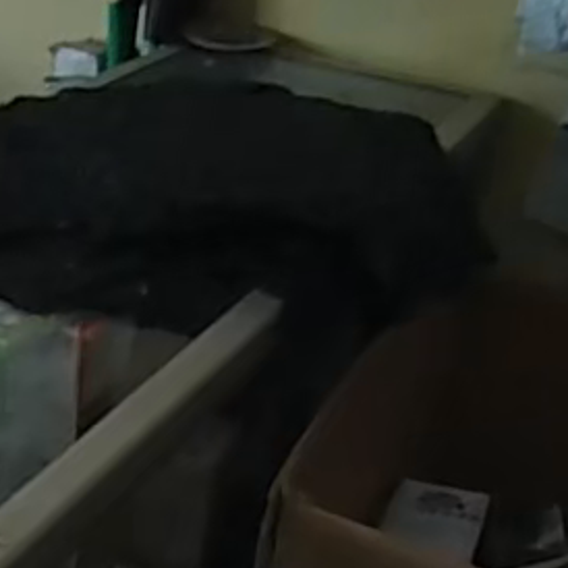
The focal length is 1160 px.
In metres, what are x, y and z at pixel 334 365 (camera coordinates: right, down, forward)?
(0.040, 0.067, 0.949)

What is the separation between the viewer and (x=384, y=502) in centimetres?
109.6

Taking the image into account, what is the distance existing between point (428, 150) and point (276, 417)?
0.275 metres

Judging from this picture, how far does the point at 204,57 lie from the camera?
1570 millimetres

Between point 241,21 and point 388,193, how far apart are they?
0.732m

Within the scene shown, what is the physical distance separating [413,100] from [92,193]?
631 millimetres

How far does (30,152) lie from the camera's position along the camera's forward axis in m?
1.068

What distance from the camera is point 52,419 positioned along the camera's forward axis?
32.43 inches

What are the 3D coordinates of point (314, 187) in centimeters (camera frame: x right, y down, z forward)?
(2.2, -7.6, 94.0)

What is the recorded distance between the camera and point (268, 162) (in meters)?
0.965

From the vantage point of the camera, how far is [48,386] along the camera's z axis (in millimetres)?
817

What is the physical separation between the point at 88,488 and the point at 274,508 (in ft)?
0.477

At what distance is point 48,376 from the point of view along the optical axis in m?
0.814

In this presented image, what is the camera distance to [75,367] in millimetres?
822

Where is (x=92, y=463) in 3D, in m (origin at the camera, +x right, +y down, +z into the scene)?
(-0.108, 0.101, 0.644)

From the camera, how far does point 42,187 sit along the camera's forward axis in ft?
3.226
